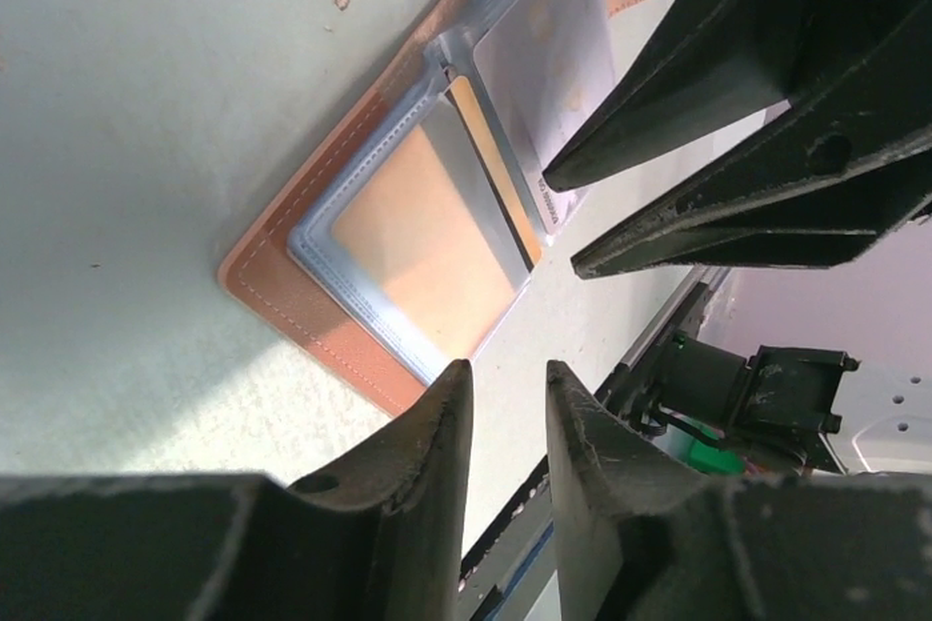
Query: Is the card holder at (272,267) left or right of the robot hand?
a. right b. left
Result: b.
